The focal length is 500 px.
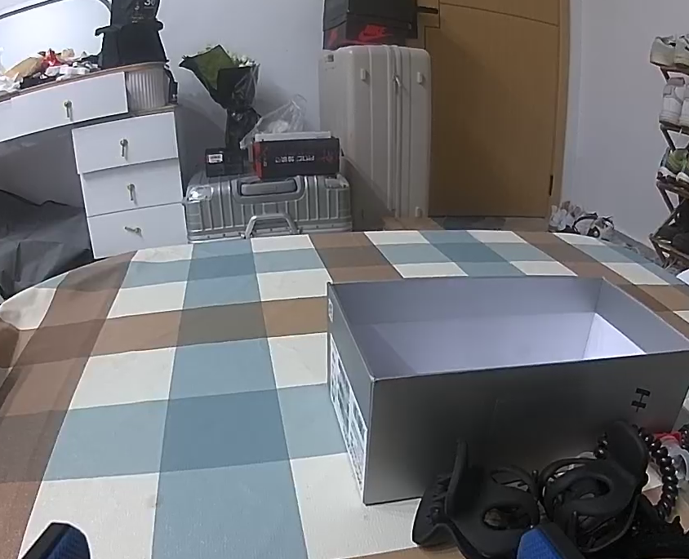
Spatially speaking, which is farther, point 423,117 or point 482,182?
point 482,182

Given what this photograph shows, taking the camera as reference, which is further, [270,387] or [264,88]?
[264,88]

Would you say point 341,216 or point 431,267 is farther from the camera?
point 341,216

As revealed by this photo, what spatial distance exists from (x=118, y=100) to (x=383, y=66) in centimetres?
82.5

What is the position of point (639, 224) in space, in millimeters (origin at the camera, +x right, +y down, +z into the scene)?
(1248, -297, 1876)

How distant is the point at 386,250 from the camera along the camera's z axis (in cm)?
52.1

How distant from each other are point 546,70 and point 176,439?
8.152 feet

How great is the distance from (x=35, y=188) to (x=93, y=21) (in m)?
0.74

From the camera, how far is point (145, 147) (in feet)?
4.87

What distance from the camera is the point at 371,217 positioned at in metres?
1.69

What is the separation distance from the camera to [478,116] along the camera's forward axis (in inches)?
86.05

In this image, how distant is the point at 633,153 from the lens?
1.87 metres

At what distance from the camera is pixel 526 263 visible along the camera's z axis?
1.666 feet

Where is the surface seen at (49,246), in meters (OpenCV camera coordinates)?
(-1.016, -0.159, 1.545)

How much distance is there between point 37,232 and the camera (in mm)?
1583

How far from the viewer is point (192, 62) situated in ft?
5.38

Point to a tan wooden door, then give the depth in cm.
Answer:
[481, 19], 201.8 cm

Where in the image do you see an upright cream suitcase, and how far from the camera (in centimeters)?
(375, 125), 159.0 centimeters

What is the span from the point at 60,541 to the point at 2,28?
2.21 meters
